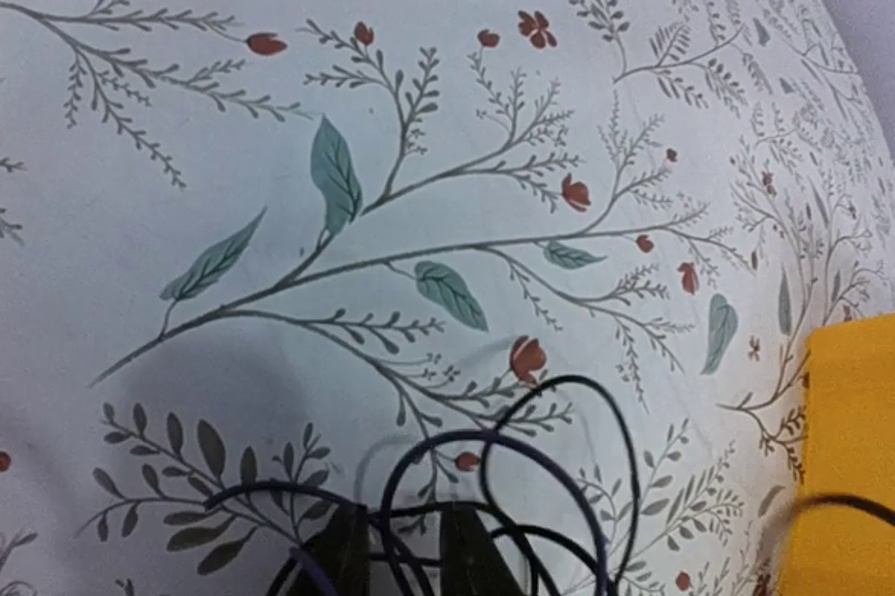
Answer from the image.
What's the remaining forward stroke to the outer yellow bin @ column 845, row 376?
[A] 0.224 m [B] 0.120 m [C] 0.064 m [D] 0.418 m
C
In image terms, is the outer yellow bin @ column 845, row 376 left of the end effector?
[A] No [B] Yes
A
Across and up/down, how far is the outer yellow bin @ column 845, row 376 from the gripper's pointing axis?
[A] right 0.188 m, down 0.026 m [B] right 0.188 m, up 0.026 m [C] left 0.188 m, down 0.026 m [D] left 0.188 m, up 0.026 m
A
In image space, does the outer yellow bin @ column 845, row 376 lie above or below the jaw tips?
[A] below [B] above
B
